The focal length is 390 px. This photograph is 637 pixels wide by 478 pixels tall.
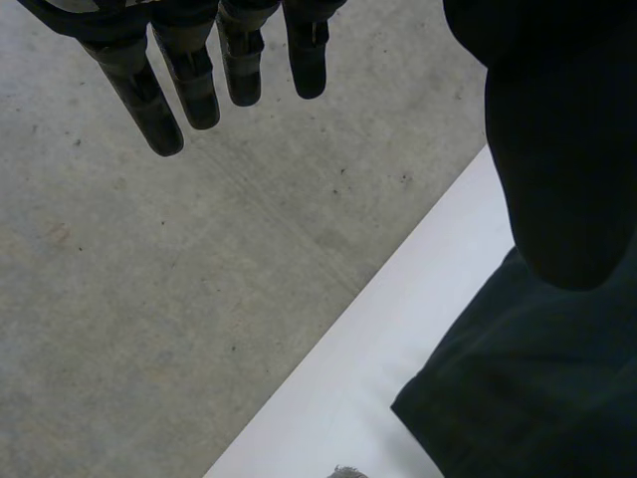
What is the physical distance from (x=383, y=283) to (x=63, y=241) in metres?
0.492

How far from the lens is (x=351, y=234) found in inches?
27.14

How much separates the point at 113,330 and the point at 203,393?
6.68 inches

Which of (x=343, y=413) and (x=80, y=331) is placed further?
(x=80, y=331)

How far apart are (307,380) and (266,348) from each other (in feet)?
0.343

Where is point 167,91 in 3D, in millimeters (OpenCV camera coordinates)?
(-242, -242, 620)

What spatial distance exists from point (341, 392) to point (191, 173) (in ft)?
1.329

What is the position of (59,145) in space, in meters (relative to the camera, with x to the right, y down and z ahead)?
(-0.389, -0.144, 0.579)

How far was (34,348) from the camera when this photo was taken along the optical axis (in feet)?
1.847

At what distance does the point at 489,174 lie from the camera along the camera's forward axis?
2.030ft

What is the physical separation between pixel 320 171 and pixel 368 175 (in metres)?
0.088

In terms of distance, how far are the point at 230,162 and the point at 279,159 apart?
0.266ft

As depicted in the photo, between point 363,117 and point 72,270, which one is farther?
point 363,117

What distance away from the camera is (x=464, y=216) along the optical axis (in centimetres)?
56.8

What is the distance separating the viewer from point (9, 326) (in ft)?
1.824

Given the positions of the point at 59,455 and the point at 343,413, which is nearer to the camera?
the point at 343,413

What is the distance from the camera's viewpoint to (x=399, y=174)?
716 millimetres

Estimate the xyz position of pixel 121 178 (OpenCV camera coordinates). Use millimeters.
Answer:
(-305, -98, 599)

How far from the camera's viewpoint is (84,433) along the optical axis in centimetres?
57.5

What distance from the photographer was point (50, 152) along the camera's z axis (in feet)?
1.888

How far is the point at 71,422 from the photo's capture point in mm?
571
